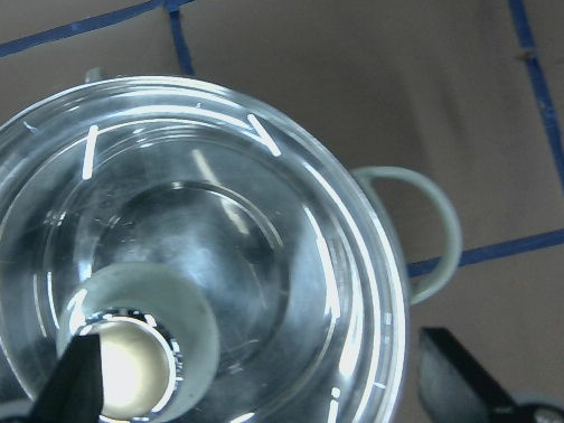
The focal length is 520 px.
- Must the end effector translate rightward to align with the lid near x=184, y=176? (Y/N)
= N.
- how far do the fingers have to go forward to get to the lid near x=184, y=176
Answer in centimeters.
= 18.1
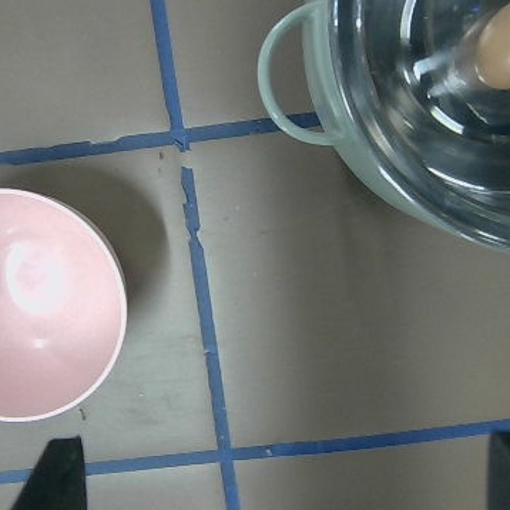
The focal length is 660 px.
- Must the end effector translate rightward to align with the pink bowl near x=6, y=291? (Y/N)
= N.
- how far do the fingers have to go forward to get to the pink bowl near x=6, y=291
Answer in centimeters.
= 30.3
